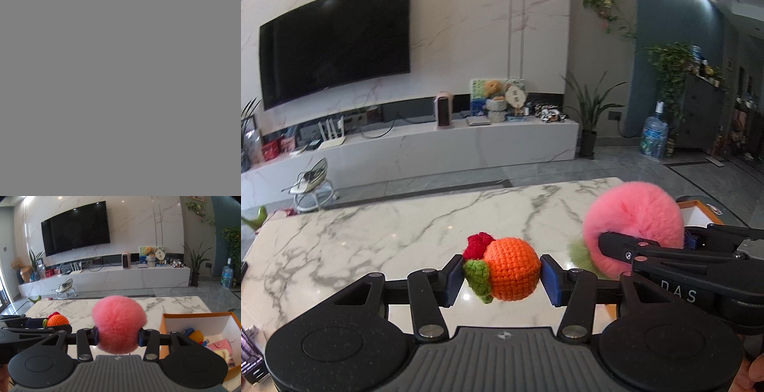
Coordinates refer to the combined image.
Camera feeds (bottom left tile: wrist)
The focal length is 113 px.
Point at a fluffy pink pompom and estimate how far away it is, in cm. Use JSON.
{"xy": [119, 324], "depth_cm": 10.3}
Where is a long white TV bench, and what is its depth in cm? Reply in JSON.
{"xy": [105, 277], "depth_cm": 161.4}
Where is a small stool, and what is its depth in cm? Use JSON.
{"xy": [66, 288], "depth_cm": 149.1}
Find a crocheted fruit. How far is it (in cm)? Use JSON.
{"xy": [58, 320], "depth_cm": 14.7}
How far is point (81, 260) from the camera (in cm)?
176.7
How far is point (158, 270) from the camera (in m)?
1.500
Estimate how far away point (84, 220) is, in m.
1.335
